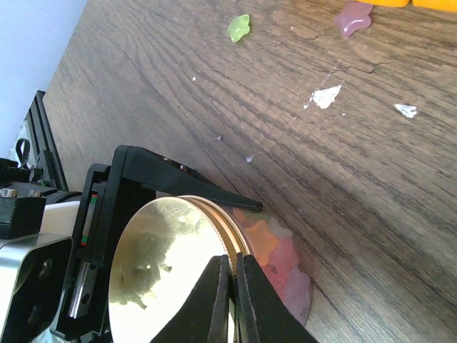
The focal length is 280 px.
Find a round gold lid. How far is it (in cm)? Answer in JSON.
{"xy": [170, 239], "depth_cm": 12.6}
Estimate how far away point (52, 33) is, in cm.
52.5
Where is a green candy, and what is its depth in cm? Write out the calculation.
Pixel: (238, 28)
Endpoints: (228, 36), (249, 18)
Span in the image = √((249 − 228)² + (36 − 18)²) = 28 px
Real span ≈ 2.1 cm
Depth = focal length × real span / span in the image = 280 × 2.1 / 28 = 21.0 cm
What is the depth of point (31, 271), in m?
0.104
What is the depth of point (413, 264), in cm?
11.8
